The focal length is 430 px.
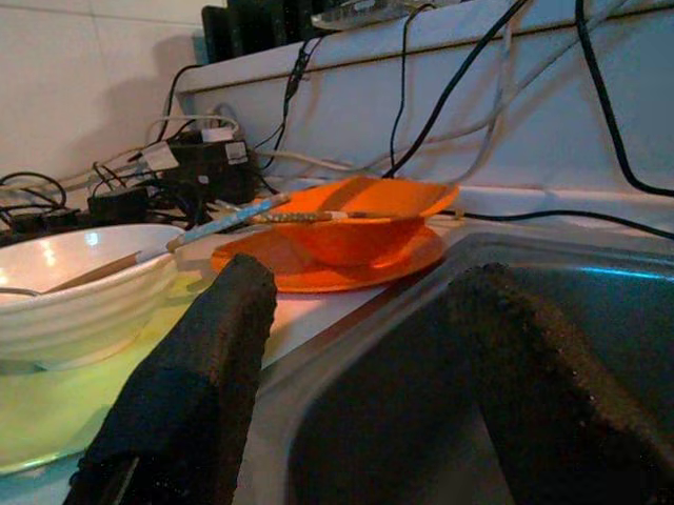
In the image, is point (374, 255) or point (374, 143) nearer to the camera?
point (374, 255)

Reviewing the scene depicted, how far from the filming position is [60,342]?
0.764 ft

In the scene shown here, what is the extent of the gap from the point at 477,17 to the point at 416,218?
9.32 inches

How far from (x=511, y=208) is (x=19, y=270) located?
45.9 cm

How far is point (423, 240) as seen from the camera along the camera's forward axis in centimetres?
40.4

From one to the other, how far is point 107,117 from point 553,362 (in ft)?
2.80

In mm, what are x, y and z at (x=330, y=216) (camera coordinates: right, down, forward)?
(-6, -26, 347)

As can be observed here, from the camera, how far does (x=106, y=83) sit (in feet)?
2.44

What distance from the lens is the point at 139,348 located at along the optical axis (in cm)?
27.7

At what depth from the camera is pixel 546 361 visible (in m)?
0.07

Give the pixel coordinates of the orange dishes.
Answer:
(348, 230)

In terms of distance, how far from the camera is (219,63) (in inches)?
28.53

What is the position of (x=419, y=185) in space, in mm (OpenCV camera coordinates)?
(86, -65, 439)

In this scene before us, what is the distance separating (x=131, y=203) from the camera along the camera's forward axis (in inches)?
20.94

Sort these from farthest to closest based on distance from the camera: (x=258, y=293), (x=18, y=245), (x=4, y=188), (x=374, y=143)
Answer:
(x=4, y=188)
(x=374, y=143)
(x=18, y=245)
(x=258, y=293)

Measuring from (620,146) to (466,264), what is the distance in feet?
0.51

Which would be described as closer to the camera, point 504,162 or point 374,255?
point 374,255

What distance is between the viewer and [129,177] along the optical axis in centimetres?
77.5
